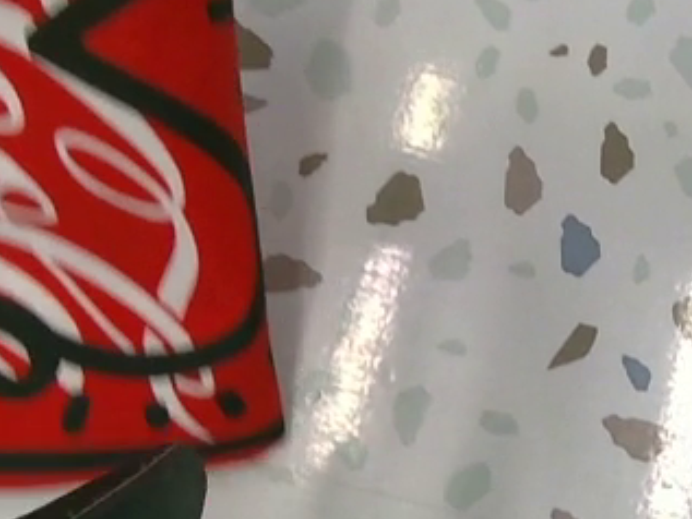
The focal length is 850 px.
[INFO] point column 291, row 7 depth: 28cm
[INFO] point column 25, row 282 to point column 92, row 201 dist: 3cm
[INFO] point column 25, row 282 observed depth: 23cm
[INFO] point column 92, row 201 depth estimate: 21cm
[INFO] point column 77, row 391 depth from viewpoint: 23cm
